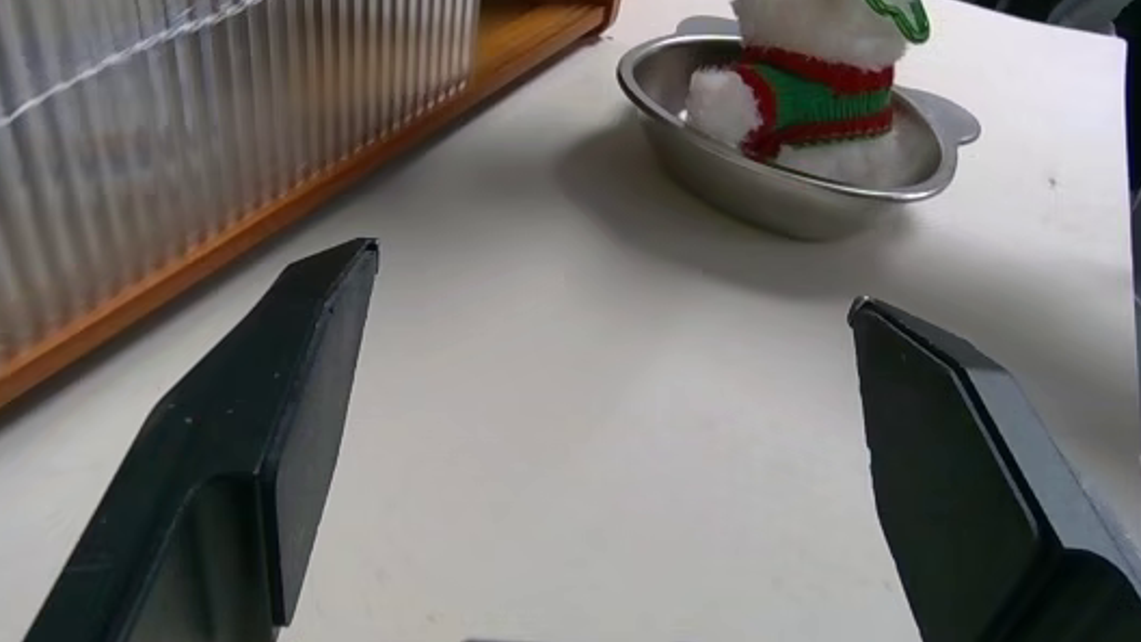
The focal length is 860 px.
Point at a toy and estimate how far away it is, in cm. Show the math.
Pixel: (830, 14)
Edge pixels: (735, 11), (925, 20)
Span in the image = √((925 − 735)² + (20 − 11)²) = 190 px
Real span ≈ 7.6 cm
Distance from the camera = focal length × real span / span in the image = 860 × 7.6 / 190 = 34.4 cm
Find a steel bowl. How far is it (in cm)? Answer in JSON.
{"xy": [787, 202], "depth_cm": 33.9}
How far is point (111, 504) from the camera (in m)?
0.06
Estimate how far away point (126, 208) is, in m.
0.24
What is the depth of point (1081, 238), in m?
0.39
